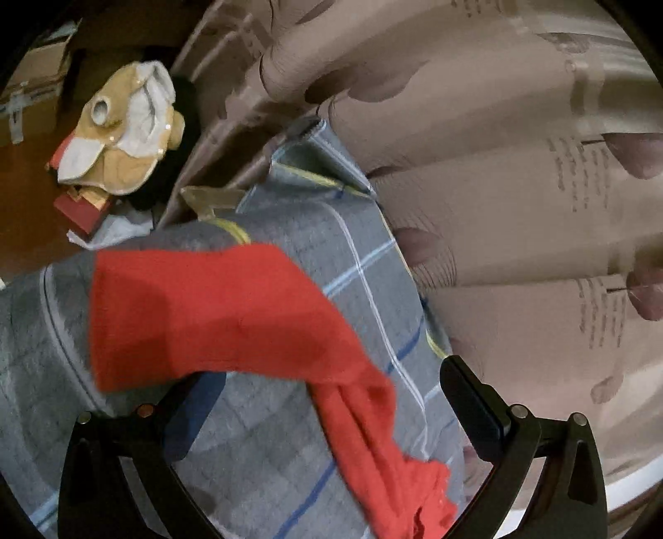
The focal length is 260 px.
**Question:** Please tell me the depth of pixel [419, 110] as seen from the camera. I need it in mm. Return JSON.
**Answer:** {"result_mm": 220}

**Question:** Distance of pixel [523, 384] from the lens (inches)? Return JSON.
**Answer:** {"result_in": 11.4}

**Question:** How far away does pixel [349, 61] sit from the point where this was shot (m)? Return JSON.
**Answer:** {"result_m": 0.208}

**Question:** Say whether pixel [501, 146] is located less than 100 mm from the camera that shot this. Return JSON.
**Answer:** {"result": false}

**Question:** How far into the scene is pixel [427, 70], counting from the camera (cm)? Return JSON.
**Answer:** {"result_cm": 18.4}

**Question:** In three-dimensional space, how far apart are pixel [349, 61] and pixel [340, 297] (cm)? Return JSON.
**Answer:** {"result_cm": 26.2}

